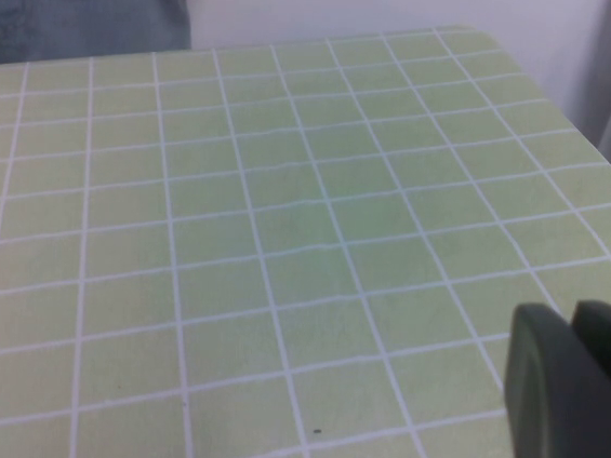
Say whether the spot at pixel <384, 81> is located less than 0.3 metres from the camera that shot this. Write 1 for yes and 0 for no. 0
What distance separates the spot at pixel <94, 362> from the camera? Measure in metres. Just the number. 0.401
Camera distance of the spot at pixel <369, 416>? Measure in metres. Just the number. 0.378
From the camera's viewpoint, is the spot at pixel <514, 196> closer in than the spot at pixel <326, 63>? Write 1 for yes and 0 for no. 1
